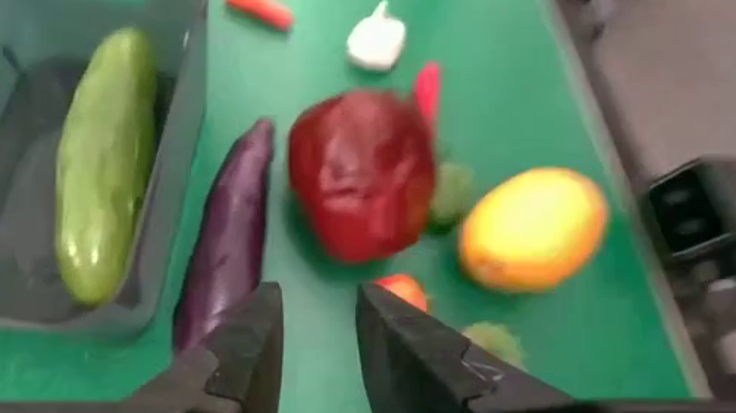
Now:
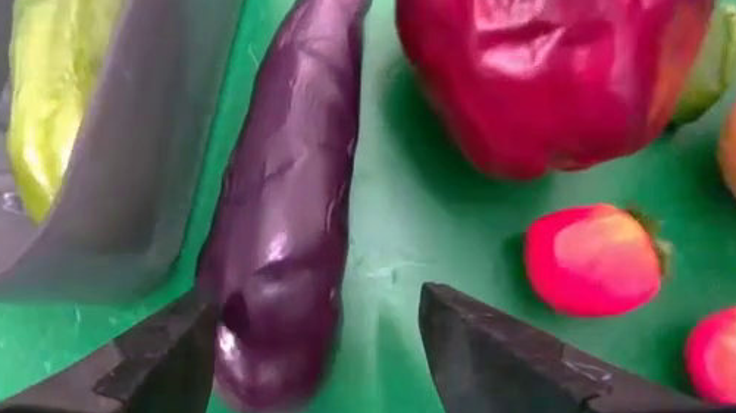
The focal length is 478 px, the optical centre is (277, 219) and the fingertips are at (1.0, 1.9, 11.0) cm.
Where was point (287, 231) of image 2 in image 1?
[225, 297]
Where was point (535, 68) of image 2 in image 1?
[350, 209]
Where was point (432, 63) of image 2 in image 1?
[305, 199]
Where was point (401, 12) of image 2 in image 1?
[288, 169]
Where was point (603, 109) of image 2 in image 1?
[382, 231]
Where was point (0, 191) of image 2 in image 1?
[25, 271]
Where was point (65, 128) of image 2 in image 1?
[94, 235]
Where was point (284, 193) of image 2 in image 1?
[224, 274]
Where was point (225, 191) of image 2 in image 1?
[189, 272]
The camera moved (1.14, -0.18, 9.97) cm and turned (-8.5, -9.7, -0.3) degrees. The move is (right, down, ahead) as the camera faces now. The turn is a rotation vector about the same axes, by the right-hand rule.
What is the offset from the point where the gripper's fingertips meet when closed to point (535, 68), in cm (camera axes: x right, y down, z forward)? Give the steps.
Same point in image 1: (350, 209)
Lens distortion: small
With the camera's turn undone = (350, 209) rotated by (8.5, 9.7, 0.3) degrees = (438, 136)
Shift in x = 438 − 535 = -97 px
Pixels from centre = 438 − 277 = 161 px
Depth = (focal length × move right − pixels from centre × move ahead) ÷ shift = (478 × 1.14 − 161 × 9.97) ÷ (-97) = (544.92 − 1605.17) ÷ (-97) = -1060.25 ÷ (-97) = 10.9 cm
Right of the camera = (x − centre x) × depth ÷ focal length = (535 − 277) × 10.9 ÷ 478 = 5.9 cm
Down from the camera = (y − centre y) × depth ÷ focal length = (68 − 219) × 10.9 ÷ 478 = -3.4 cm
From the fingertips = (right, down, depth) − fingertips = (5.9, -3.4, 10.9) − (1.0, 1.9, 11.0) = (4.9, -5.3, -0.1) cm
If I closed now, would that point be between the fingertips? no
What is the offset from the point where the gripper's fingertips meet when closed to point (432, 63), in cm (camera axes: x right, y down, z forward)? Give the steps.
Same point in image 1: (305, 199)
Lens distortion: small
With the camera's turn undone = (305, 199) rotated by (8.5, 9.7, 0.3) degrees = (390, 126)
Shift in y = 126 − 63 = 63 px
Pixels from centre = 126 − 219 = -93 px
Depth = (focal length × move down − pixels from centre × move ahead) ÷ shift = (478 × (-0.18) − (-93) × 9.97) ÷ 63 = (-86.04 − (-927.21)) ÷ 63 = 841.17 ÷ 63 = 13.4 cm
Right of the camera = (x − centre x) × depth ÷ focal length = (432 − 277) × 13.4 ÷ 478 = 4.3 cm
Down from the camera = (y − centre y) × depth ÷ focal length = (63 − 219) × 13.4 ÷ 478 = -4.4 cm
From the fingertips = (right, down, depth) − fingertips = (4.3, -4.4, 13.4) − (1.0, 1.9, 11.0) = (3.3, -6.3, 2.4) cm
If I closed now, would that point be between the fingertips? no
